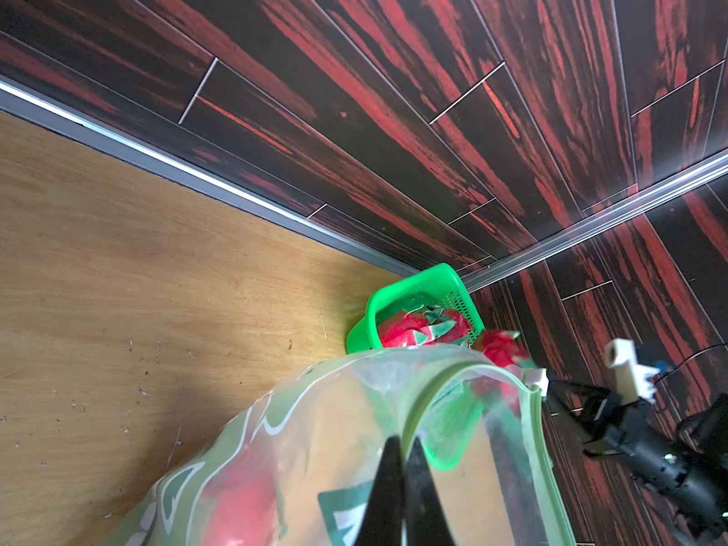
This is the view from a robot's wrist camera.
Determine whether the point at [264, 285] or the point at [172, 66] is closer to the camera.
Answer:
The point at [172, 66]
Determine whether the point at [61, 465] is positioned farther from the camera than the point at [244, 159].
Answer:
No
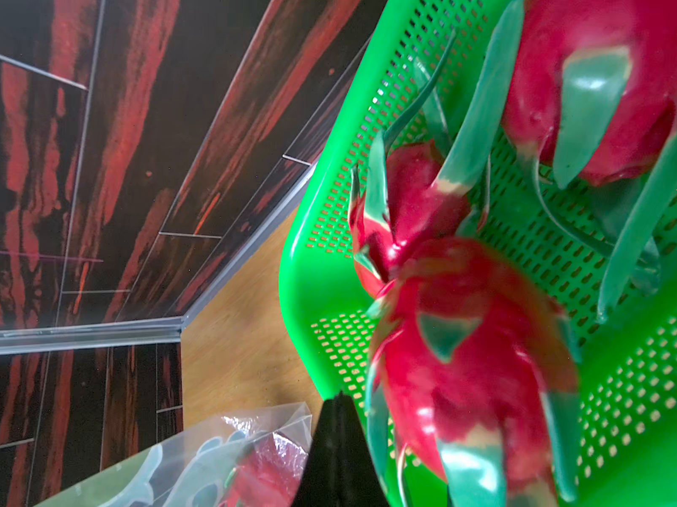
Determine whether the point at [357, 429] or the point at [297, 135] is closer to the camera.
Answer:
The point at [357, 429]
Determine whether the point at [3, 214] is positioned farther from the camera than the point at [498, 228].
Answer:
Yes
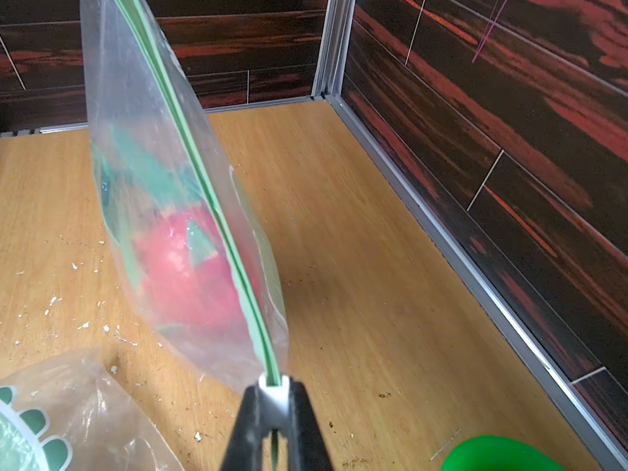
Determine whether the point at [241, 440] or the point at [457, 225] is closer to the camera.
Answer:
The point at [241, 440]
Determine whether the point at [286, 11] is positioned farther from the camera than the point at [377, 389].
Answer:
Yes
